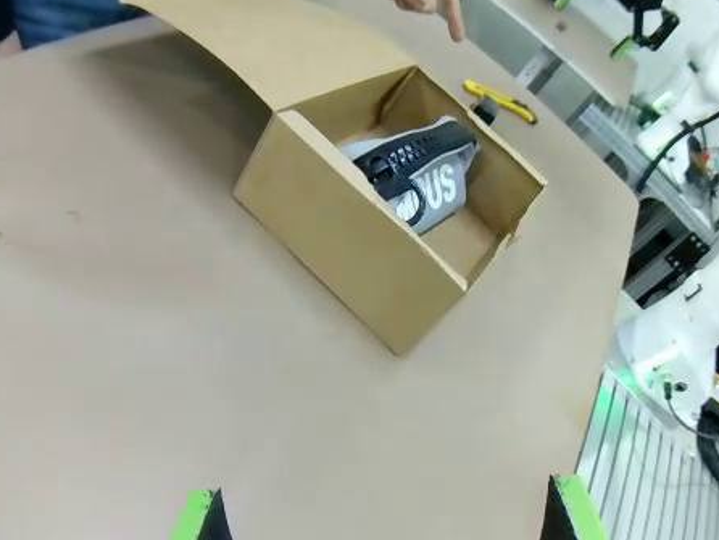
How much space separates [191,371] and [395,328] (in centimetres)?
15.5

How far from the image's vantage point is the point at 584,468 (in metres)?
0.671

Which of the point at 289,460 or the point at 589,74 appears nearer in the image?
the point at 289,460

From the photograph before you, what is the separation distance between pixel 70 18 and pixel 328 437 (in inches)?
19.94

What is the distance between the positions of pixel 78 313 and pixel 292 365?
14.4cm

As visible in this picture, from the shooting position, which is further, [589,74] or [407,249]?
[589,74]

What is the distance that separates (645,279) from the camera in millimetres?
1907

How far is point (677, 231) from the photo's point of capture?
1988 mm

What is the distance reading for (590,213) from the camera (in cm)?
78.9

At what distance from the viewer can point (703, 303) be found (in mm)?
767

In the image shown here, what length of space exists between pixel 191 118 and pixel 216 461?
11.81 inches

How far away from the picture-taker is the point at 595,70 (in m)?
1.799

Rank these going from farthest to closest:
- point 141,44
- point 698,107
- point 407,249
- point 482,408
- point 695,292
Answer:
point 698,107 > point 695,292 > point 141,44 > point 482,408 > point 407,249

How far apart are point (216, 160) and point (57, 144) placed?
0.131 metres

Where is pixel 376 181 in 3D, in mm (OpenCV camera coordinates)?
(12, -63, 413)

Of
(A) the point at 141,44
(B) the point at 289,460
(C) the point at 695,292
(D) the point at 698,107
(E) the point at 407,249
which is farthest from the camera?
(D) the point at 698,107

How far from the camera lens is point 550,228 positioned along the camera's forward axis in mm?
694

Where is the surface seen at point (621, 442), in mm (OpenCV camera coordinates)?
(370, 235, 740)

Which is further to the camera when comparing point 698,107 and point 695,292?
point 698,107

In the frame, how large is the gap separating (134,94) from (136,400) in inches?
11.13

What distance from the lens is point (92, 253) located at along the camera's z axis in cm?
35.3

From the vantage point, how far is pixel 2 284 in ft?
1.007

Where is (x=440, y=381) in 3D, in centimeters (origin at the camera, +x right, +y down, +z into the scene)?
(6.3, 8.5, 44.4)
